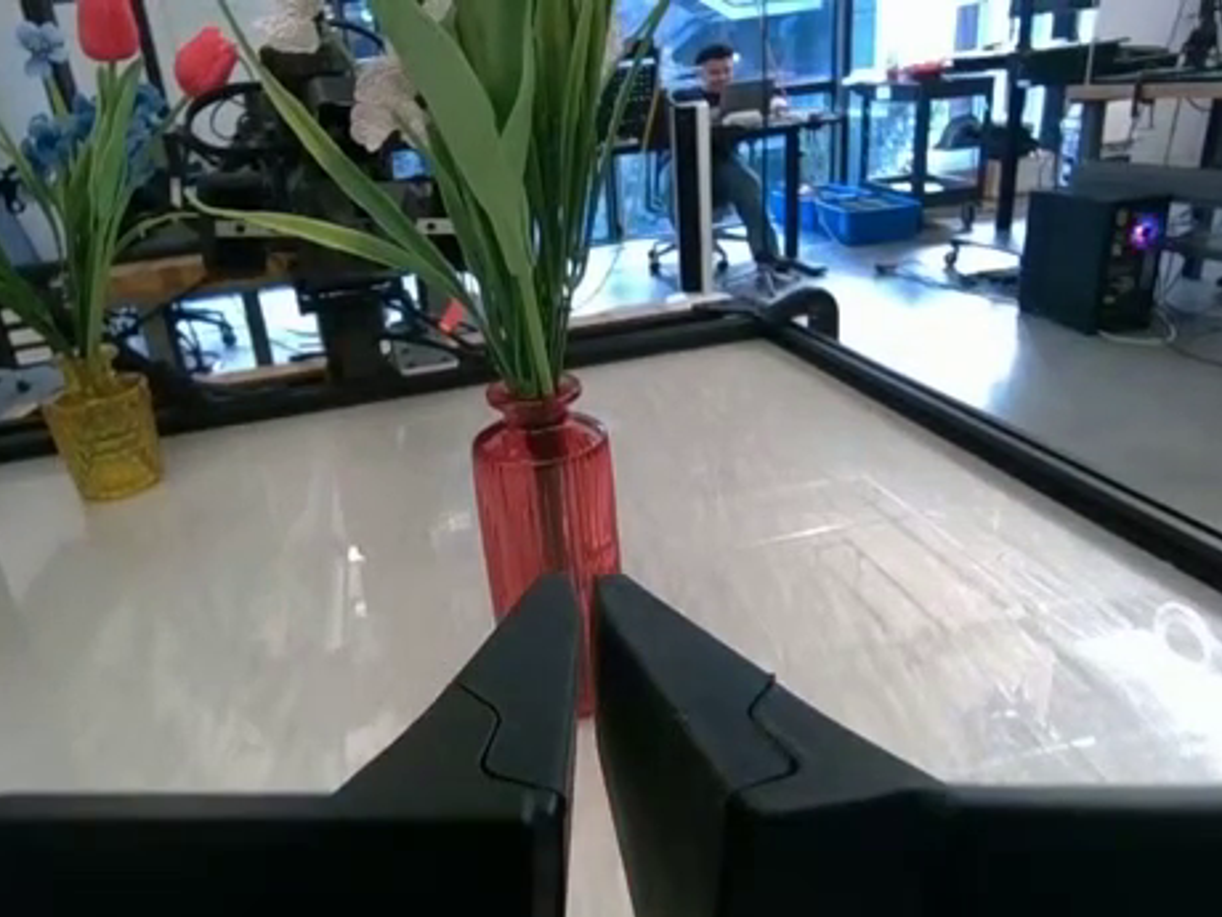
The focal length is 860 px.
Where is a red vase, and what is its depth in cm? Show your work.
Location: (540, 453)
Endpoints: (485, 554), (618, 543)
Size in the image = sqrt((618 - 485)^2 + (554 - 543)^2) = 133 px
True size: about 5.1 cm
Distance from the camera = focal length * true size / size in the image = 860 * 5.1 / 133 = 33.0 cm
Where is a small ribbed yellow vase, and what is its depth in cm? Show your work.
Location: (99, 413)
Endpoints: (88, 362), (115, 497)
Size in the image = sqrt((115 - 88)^2 + (497 - 362)^2) = 138 px
True size: about 9.9 cm
Distance from the camera = focal length * true size / size in the image = 860 * 9.9 / 138 = 61.7 cm
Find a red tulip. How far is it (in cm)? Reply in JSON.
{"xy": [205, 65], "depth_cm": 56.5}
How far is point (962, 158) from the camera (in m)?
4.968
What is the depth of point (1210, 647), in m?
0.338
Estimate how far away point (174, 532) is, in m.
0.552
